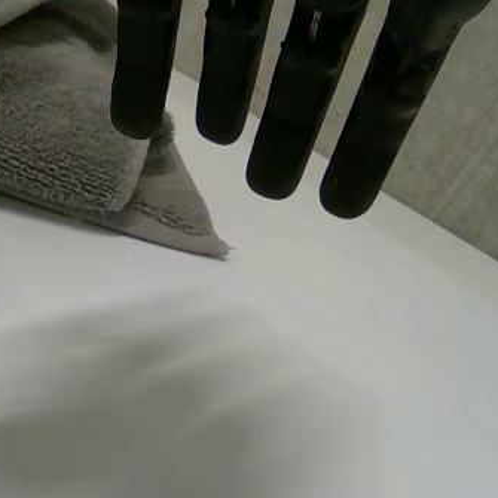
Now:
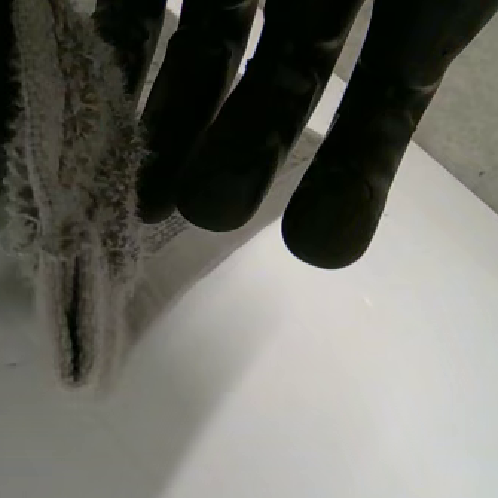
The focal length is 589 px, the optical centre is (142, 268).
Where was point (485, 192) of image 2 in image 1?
out of view
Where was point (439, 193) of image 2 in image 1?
out of view
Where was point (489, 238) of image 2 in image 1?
out of view
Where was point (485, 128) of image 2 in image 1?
out of view
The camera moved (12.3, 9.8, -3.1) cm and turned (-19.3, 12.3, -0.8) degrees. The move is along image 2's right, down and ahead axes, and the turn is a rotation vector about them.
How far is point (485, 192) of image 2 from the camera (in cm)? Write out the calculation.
Match in image 1: out of view, so can't triangulate
Depth by eye: about 58.1 cm
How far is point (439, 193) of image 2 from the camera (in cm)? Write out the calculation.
Match in image 1: out of view, so can't triangulate
Depth by eye: about 53.9 cm
